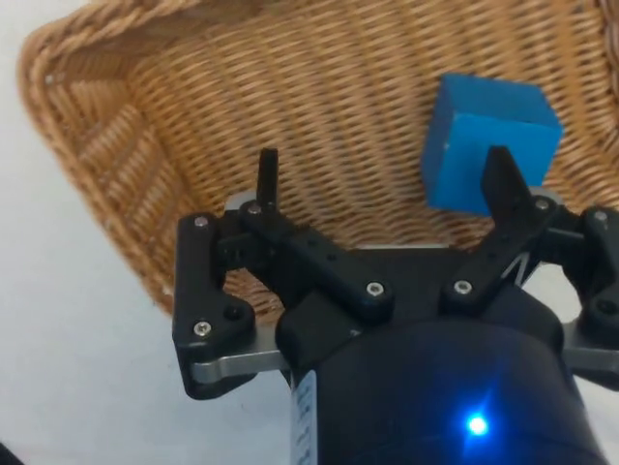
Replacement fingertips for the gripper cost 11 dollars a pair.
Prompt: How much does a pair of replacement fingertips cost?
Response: A pair of replacement fingertips costs 11 dollars.

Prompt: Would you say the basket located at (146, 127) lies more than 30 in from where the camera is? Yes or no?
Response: No.

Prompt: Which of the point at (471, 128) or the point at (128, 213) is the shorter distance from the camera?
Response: The point at (471, 128).

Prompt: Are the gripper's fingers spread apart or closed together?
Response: The gripper's fingers are spread apart.

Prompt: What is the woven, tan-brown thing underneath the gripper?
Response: A wicker basket

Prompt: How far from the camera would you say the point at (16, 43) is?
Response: 13 in.

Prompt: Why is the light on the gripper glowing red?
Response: It's glowing blue, not red.

